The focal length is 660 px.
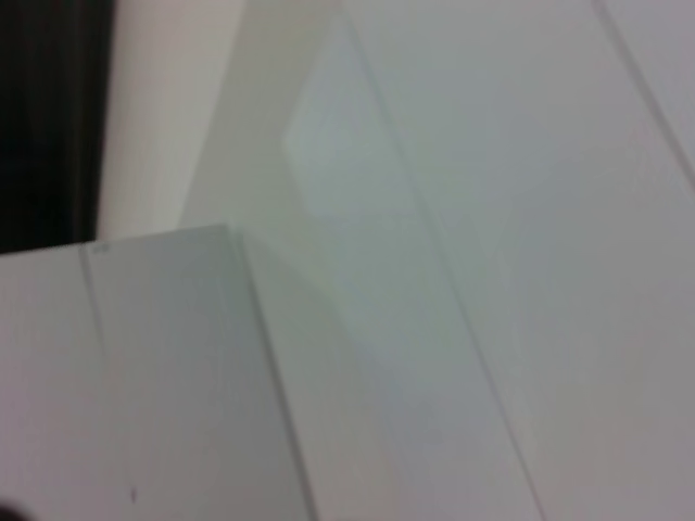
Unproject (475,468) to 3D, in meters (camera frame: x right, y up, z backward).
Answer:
(0.163, -0.278, -0.895)

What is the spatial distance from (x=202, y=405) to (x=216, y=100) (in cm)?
73.3

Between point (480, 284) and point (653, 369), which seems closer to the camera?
point (653, 369)

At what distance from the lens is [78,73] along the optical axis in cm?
277.3

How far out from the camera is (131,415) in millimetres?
1474

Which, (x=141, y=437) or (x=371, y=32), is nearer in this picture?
(x=371, y=32)

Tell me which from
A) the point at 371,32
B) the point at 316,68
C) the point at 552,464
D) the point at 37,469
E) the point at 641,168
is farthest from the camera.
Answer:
the point at 37,469

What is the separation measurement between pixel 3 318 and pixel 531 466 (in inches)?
48.16

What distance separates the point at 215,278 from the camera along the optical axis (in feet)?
5.402

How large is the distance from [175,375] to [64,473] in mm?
299

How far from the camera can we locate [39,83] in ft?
11.414

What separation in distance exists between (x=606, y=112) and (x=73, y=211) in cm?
363.1

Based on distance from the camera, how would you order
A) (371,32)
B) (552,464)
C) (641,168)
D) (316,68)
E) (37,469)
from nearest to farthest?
(641,168) < (552,464) < (371,32) < (316,68) < (37,469)

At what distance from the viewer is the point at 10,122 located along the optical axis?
362.4cm

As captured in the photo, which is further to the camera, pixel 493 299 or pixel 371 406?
pixel 371 406

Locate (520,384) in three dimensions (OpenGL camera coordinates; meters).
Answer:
(0.198, -0.146, -0.787)

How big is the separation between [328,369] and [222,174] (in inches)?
25.97

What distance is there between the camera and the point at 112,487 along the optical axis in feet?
4.618

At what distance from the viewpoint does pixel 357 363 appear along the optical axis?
3.830 ft

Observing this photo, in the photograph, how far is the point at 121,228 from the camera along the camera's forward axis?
10.680 ft

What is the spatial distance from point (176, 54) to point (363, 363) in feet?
3.827

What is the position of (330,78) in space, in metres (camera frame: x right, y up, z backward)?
(-0.040, 0.301, -1.075)

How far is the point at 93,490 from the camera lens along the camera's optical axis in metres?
1.398
